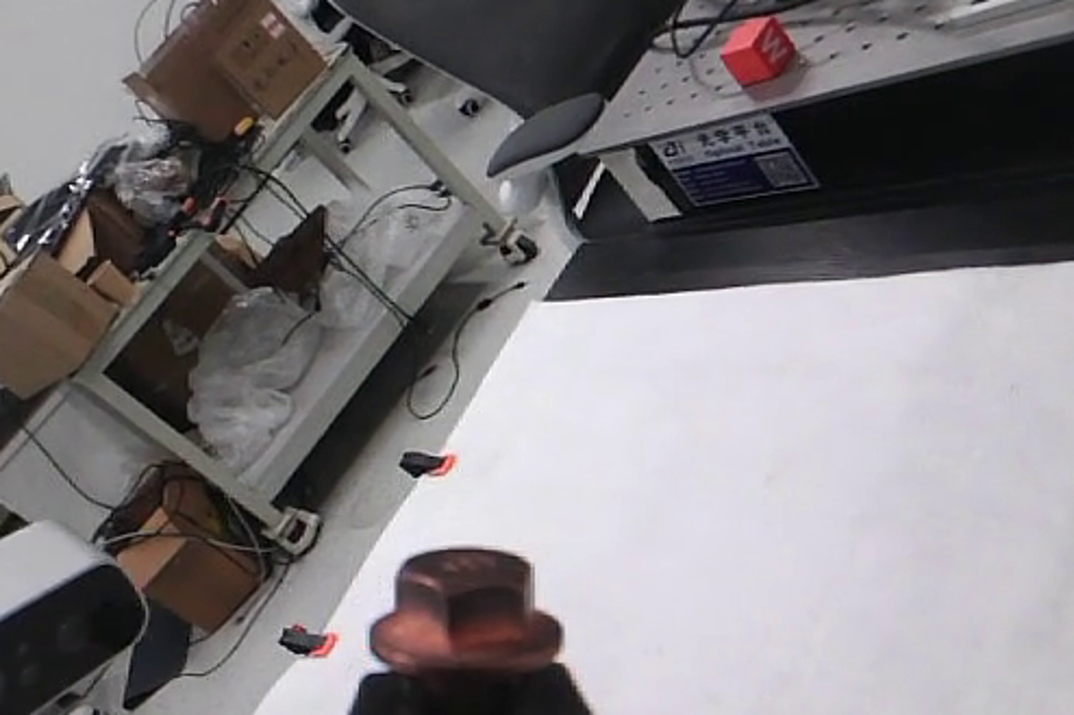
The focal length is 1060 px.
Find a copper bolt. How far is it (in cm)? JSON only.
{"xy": [464, 613], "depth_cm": 10.2}
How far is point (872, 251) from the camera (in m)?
0.628
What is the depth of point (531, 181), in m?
1.477
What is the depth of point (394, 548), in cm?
76.1
